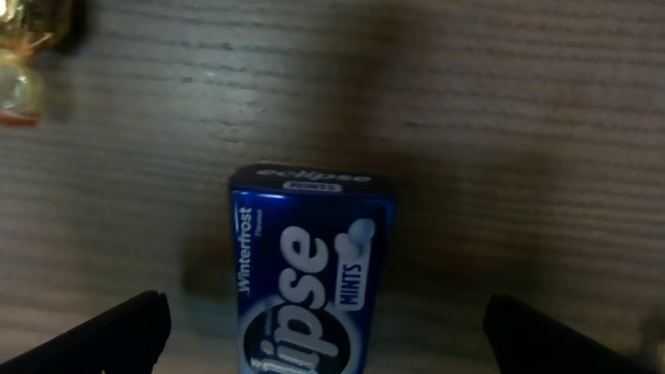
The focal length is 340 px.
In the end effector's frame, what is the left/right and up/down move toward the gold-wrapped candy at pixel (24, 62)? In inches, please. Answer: 3.0 left / 2.4 up
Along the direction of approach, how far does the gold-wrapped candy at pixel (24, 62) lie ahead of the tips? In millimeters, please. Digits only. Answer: 15
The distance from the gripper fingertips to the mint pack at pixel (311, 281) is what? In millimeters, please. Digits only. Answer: 22
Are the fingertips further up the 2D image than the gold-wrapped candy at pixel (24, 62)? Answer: no
